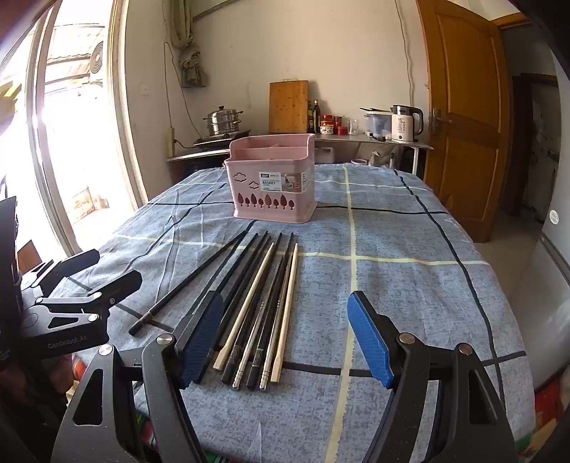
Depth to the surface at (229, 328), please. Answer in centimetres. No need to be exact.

20 centimetres.

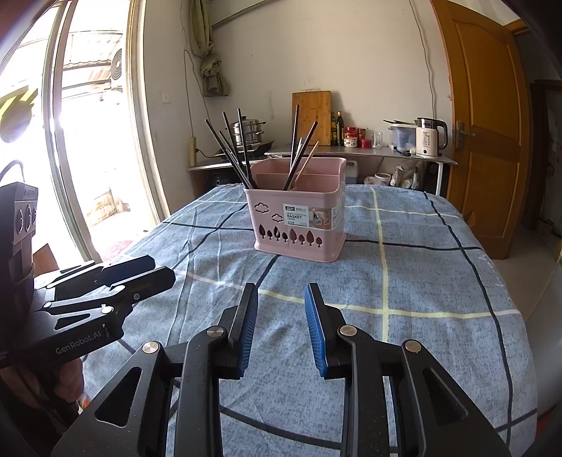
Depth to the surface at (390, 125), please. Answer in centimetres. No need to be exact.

119 centimetres.

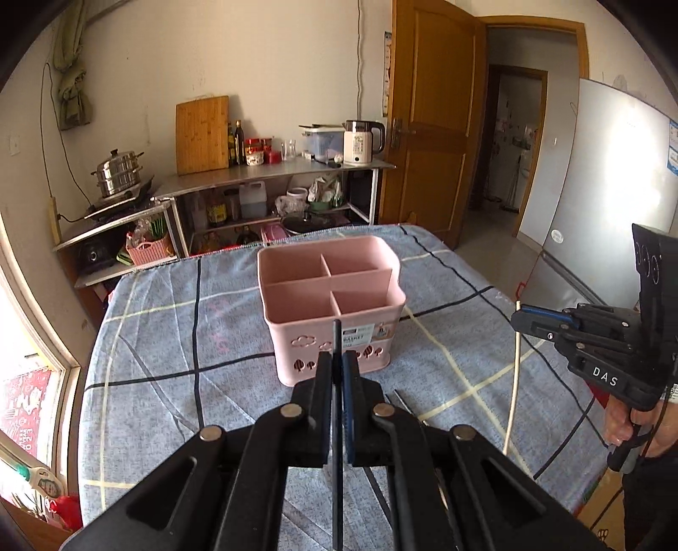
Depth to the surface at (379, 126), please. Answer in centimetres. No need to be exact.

109 centimetres.

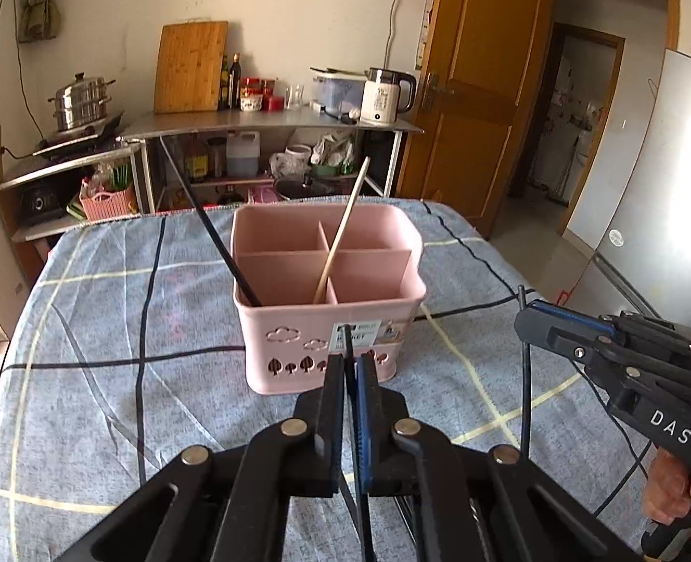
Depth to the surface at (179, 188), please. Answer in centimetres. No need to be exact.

130 centimetres.

